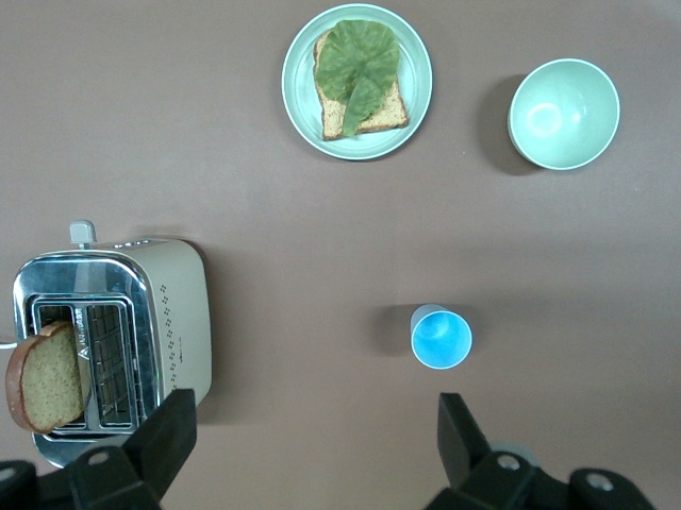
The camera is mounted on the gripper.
From the hand's current position, the bread slice near (40, 377) is to the left.
The fingertips would draw level with the bread slice near (40, 377) after a forward move of 0.25 m.
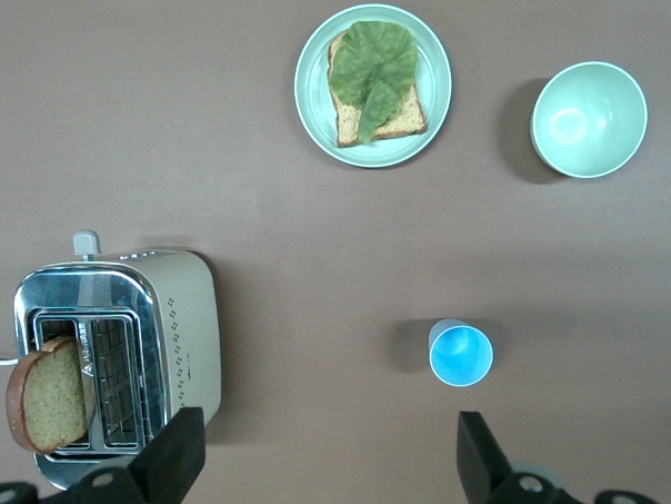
From the hand's current position, the bread slice near (46, 392) is to the left.
The fingertips would draw level with the bread slice near (46, 392) after a forward move of 0.25 m.
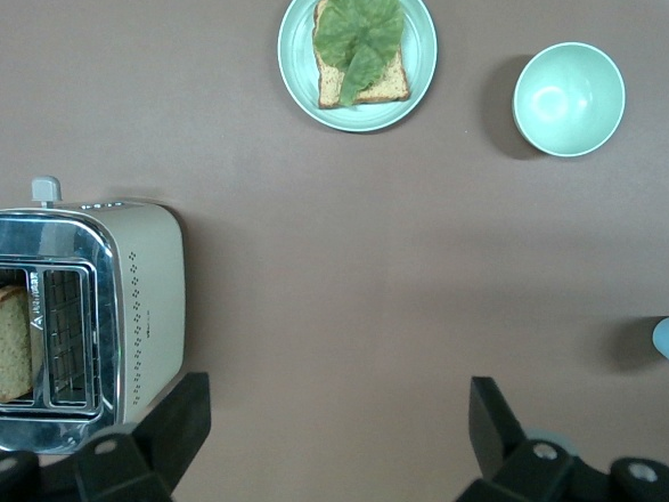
From the hand's current position, the bread slice near (16, 358) is to the left.
The fingertips would draw level with the bread slice near (16, 358) after a forward move of 0.26 m.
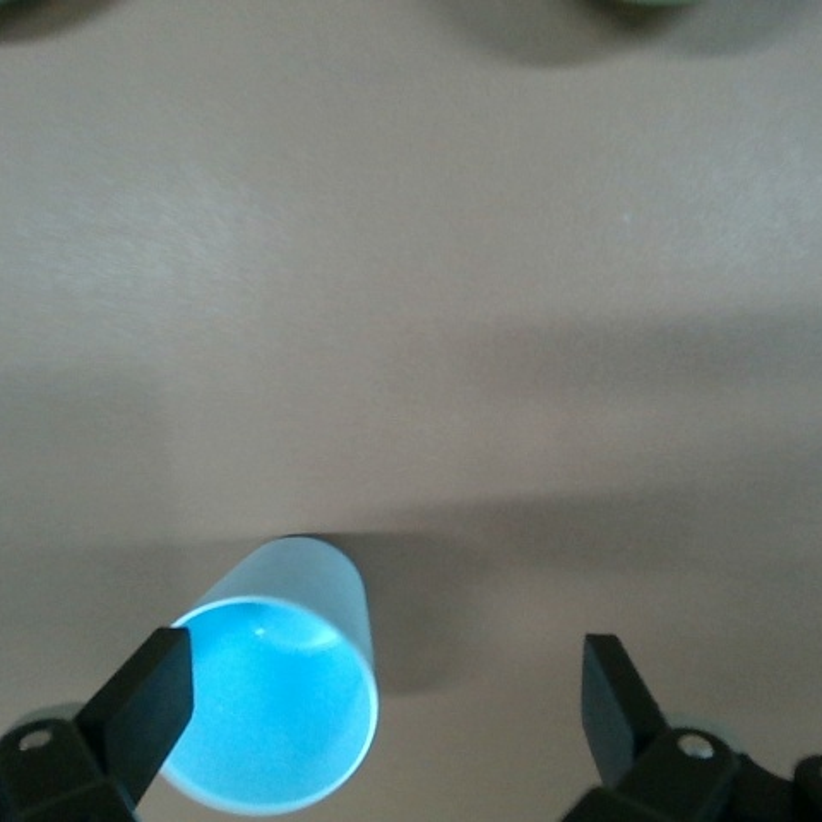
From the hand's current position, the sky-blue cup near (285, 711) is to the left.
The fingertips would draw level with the sky-blue cup near (285, 711) after a forward move of 0.09 m.
